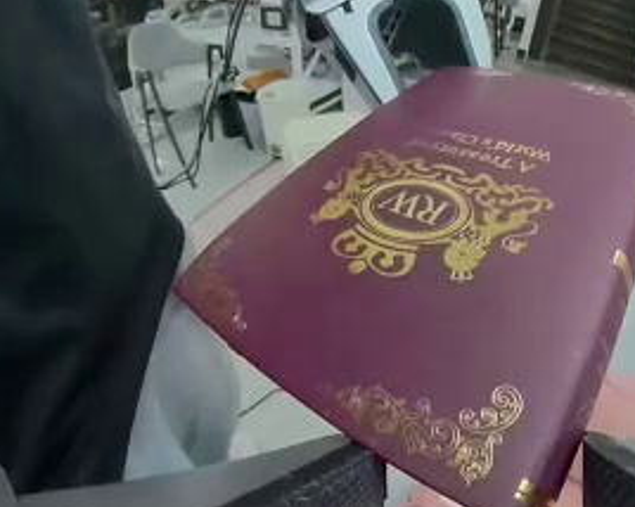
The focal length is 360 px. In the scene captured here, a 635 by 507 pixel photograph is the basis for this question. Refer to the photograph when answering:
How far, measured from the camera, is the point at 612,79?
9.536 ft

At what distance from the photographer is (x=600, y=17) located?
3150mm

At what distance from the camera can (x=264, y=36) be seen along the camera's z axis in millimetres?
2419

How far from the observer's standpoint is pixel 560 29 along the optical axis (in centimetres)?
328.7

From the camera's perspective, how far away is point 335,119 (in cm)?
171.3

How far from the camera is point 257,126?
8.207ft

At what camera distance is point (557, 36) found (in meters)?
3.273
